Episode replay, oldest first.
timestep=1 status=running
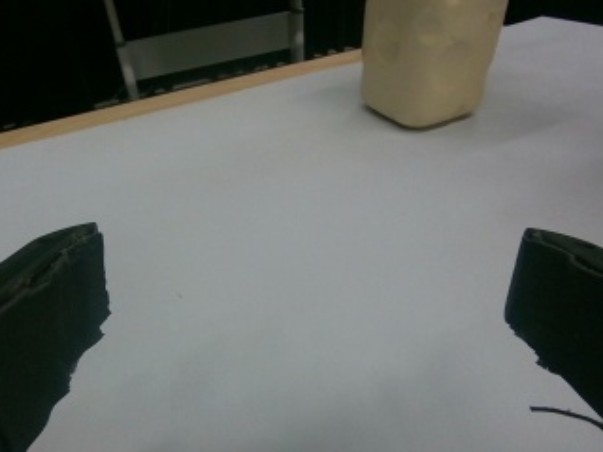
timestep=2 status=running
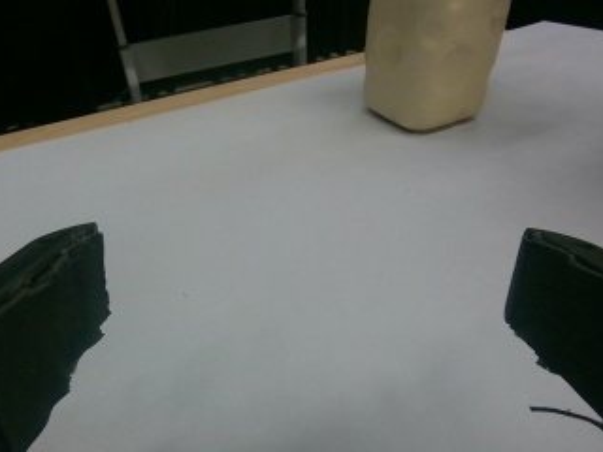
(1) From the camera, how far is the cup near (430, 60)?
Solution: 30.7 cm
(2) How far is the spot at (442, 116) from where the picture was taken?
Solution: 33.9 cm
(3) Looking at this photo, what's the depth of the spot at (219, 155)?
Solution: 32.8 cm
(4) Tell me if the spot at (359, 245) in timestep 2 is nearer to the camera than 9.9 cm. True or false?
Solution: False
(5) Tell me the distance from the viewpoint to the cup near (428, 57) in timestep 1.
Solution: 30.4 cm
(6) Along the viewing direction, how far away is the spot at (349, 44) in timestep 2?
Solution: 245.7 cm
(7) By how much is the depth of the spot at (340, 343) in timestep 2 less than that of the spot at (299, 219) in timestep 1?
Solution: 6.9 cm
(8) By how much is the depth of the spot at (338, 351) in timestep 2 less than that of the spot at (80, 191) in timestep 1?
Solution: 10.1 cm
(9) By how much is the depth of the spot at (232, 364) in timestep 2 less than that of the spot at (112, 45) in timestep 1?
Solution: 131.2 cm
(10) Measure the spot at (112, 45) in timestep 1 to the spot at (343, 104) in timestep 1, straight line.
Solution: 144.9 cm
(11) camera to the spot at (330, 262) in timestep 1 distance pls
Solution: 22.5 cm
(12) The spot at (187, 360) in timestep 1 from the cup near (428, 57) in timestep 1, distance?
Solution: 26.3 cm
